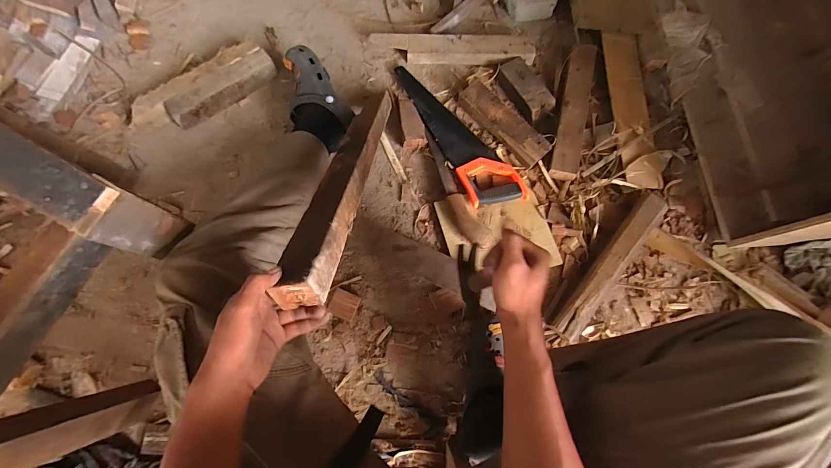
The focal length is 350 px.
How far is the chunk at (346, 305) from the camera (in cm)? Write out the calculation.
Edge pixels: (329, 299), (357, 311)
True span: about 6.2 cm
Span in the image = sqrt((357 - 329)^2 + (311 - 299)^2) = 30 px
Distance from the camera = focal length * true span / span in the image = 350 * 6.2 / 30 = 72.3 cm
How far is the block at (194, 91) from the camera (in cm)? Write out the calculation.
Edge pixels: (133, 129), (268, 54)
True span: about 35.3 cm
Span in the image = sqrt((268 - 133)^2 + (129 - 54)^2) = 154 px
Distance from the camera = focal length * true span / span in the image = 350 * 35.3 / 154 = 80.2 cm
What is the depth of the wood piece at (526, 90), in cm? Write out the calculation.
Edge pixels: (506, 61), (545, 113)
True span: about 15.7 cm
Span in the image = sqrt((545 - 506)^2 + (113 - 61)^2) = 65 px
Distance from the camera = focal length * true span / span in the image = 350 * 15.7 / 65 = 84.5 cm
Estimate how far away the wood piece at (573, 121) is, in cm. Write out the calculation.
Edge pixels: (586, 44), (562, 180)
True span: about 32.1 cm
Span in the image = sqrt((586 - 562)^2 + (180 - 44)^2) = 138 px
Distance from the camera = focal length * true span / span in the image = 350 * 32.1 / 138 = 81.4 cm
